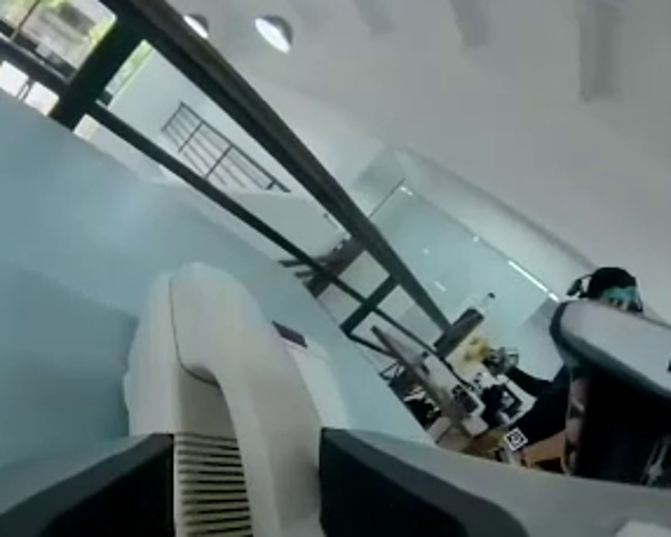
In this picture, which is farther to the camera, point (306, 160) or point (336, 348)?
point (306, 160)

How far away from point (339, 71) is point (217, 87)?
4888mm

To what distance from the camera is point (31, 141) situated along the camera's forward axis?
305 mm

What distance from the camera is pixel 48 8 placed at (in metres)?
4.095

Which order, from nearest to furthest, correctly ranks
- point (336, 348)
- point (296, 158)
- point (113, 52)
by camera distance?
1. point (113, 52)
2. point (336, 348)
3. point (296, 158)

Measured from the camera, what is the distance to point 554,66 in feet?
10.320

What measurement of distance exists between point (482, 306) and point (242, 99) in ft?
9.087

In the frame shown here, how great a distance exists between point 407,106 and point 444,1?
4.224 ft

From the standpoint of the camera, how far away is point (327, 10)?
180.77 inches

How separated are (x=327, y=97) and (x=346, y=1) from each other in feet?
4.580

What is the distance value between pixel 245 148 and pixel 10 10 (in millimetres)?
5371

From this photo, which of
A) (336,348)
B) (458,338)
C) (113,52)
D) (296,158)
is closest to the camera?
(113,52)

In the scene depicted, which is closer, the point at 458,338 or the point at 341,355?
the point at 341,355

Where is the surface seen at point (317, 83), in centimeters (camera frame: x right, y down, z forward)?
(-18.3, -279.3, 497.8)

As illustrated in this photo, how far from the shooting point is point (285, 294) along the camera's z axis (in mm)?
716

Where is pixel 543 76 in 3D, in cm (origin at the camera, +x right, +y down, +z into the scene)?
(228.0, -197.0, 335.9)

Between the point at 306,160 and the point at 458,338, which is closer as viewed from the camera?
the point at 306,160

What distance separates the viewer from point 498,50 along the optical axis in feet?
11.506

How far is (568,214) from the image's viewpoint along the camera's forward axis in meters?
3.002

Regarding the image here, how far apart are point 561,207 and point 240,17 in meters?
6.163

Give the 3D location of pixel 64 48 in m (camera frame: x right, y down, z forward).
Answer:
(-4.901, -4.225, 4.683)

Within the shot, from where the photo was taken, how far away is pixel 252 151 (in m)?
5.367

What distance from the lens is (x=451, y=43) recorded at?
390.5cm
